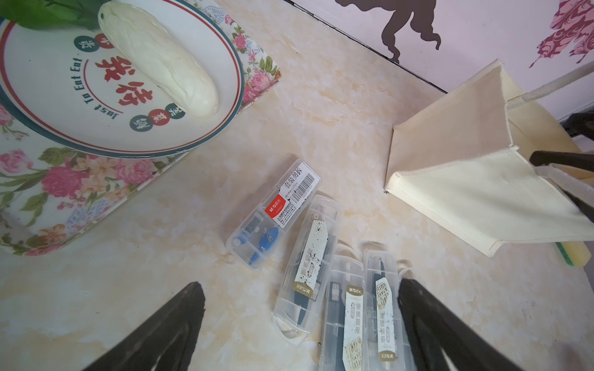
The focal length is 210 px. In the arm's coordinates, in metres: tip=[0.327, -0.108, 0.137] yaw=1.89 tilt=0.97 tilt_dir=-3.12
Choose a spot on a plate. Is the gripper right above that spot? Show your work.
Plate: pixel (64, 96)
Where the gripper would land: (249, 288)
Gap right in the picture: about -0.179 m
Gap up in the picture: about 0.142 m
Picture right, in the arm's axes = (cos(yaw), sin(yaw)) = (cos(1.89), sin(1.89)) = (-0.314, 0.949)
Picture up, in the arm's axes = (-sin(yaw), cos(yaw)) = (-0.949, -0.314)
Move = gap right * picture right + gap up * picture up = -0.179 * (-0.314, 0.949) + 0.142 * (-0.949, -0.314) = (-0.079, -0.214) m
New position = tip + move = (0.327, -0.108) + (-0.079, -0.214) = (0.248, -0.322) m
Distance to move = sqrt((-0.079)^2 + (-0.214)^2) = 0.228 m
Lined up (within 0.02 m)? 0.228 >= 0.02, so no
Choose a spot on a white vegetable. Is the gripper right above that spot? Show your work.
White vegetable: pixel (158, 57)
Where the gripper would land: (249, 288)
Gap right in the picture: about -0.109 m
Gap up in the picture: about 0.174 m
Picture right, in the arm's axes = (cos(yaw), sin(yaw)) = (cos(1.89), sin(1.89)) = (-0.314, 0.949)
Picture up, in the arm's axes = (-sin(yaw), cos(yaw)) = (-0.949, -0.314)
Move = gap right * picture right + gap up * picture up = -0.109 * (-0.314, 0.949) + 0.174 * (-0.949, -0.314) = (-0.131, -0.158) m
New position = tip + move = (0.327, -0.108) + (-0.131, -0.158) = (0.196, -0.266) m
Distance to move = sqrt((-0.131)^2 + (-0.158)^2) = 0.205 m
Lined up (within 0.02 m)? 0.205 >= 0.02, so no
